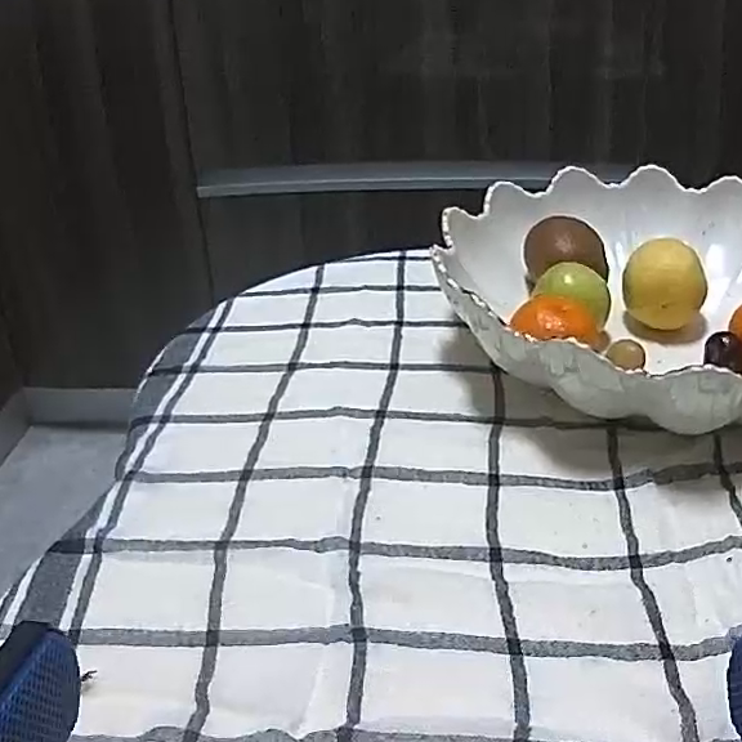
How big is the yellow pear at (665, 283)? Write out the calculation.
Real size: about 5.6 cm
Edge pixels: (665, 238), (665, 330)
Size in the image = 330 - 238 = 92 px
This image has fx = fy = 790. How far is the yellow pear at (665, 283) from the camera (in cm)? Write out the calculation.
Depth = focal length * real size / size in the image = 790 * 5.6 / 92 = 48.1 cm
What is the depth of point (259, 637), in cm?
29.8
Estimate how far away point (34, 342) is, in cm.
118.6
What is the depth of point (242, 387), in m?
0.46
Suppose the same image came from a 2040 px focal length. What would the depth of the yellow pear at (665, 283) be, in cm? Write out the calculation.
Depth = focal length * real size / size in the image = 2040 * 5.6 / 92 = 124.2 cm
